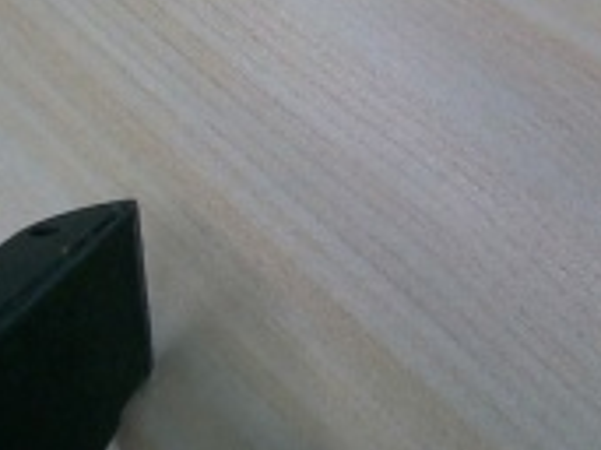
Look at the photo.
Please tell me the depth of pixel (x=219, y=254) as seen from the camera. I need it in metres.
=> 0.108 m
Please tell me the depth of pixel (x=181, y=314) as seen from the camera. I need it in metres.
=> 0.106 m
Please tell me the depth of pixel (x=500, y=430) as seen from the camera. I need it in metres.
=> 0.093 m
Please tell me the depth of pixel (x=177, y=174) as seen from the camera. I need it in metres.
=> 0.115 m
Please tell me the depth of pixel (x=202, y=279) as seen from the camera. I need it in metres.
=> 0.108 m
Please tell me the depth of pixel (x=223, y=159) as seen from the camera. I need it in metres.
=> 0.114 m
